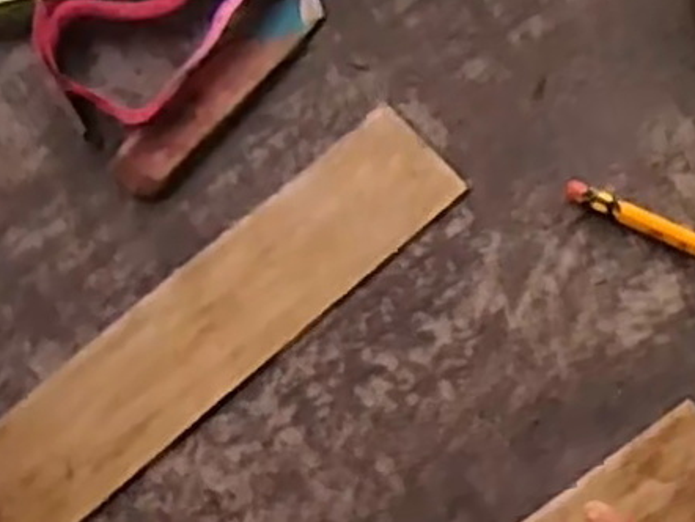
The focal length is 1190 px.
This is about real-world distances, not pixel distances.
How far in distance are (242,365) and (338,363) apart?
0.04 metres

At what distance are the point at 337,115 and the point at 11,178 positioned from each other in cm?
16.3

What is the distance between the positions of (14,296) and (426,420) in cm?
20.6

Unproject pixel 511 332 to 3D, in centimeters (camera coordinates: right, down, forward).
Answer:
(7.5, 3.3, 54.1)

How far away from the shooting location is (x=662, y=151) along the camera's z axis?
0.56m

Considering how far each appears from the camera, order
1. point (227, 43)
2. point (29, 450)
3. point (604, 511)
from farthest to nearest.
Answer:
point (227, 43) → point (29, 450) → point (604, 511)

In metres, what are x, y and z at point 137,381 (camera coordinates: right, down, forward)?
(-0.096, 0.055, 0.542)

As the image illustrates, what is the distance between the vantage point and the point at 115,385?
0.54 m

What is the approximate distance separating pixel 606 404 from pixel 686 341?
1.86 inches

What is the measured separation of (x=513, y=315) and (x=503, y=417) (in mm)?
48

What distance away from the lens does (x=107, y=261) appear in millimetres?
569

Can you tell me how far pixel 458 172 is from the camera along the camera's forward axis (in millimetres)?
565

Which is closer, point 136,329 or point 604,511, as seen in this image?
point 604,511

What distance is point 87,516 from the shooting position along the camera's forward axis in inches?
20.95

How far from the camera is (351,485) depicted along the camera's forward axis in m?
0.52

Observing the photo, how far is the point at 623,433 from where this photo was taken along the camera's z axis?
1.716 ft

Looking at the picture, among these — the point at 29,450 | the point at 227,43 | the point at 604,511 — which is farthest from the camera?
the point at 227,43

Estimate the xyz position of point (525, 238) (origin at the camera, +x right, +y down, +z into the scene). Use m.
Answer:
(0.083, -0.010, 0.551)

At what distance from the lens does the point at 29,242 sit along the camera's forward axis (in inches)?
22.50

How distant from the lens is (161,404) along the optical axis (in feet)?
1.77

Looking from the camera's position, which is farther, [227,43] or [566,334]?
[227,43]

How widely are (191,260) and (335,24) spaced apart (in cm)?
14.0
